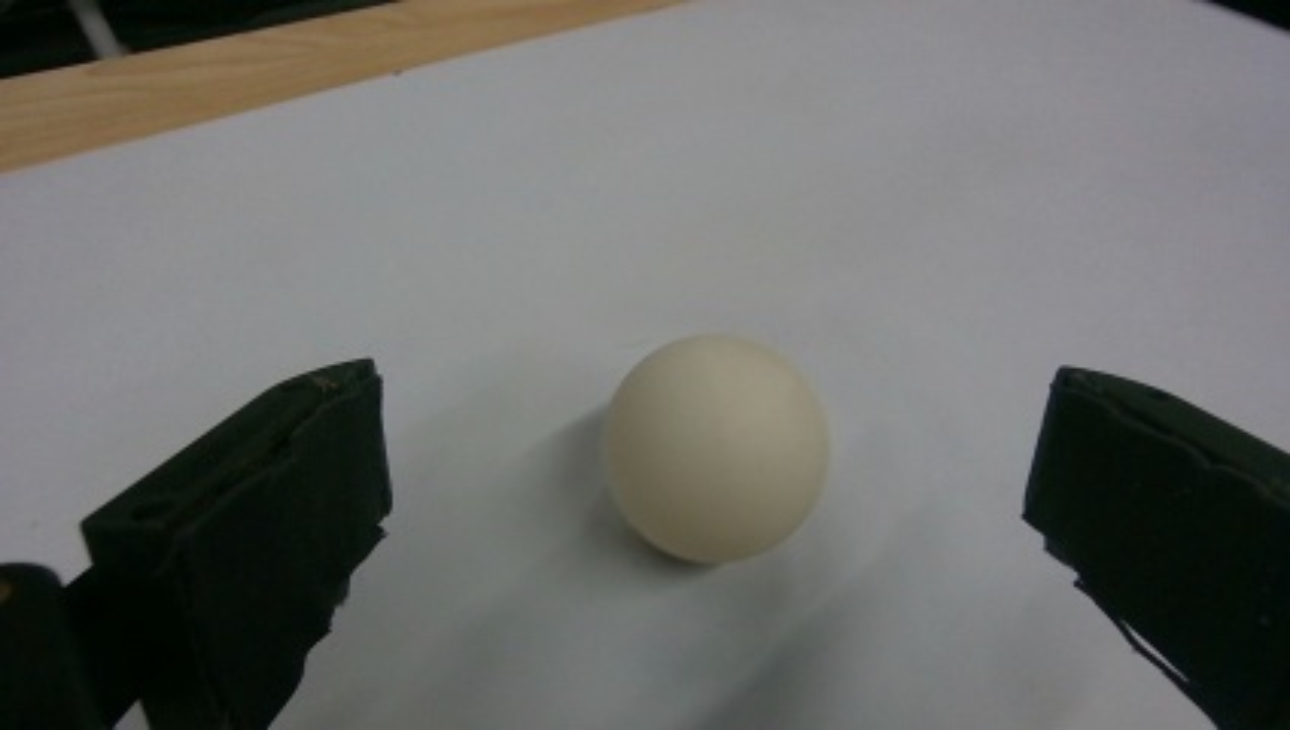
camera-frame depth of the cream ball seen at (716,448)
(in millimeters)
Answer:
102mm.
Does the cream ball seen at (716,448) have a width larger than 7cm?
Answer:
Nope.
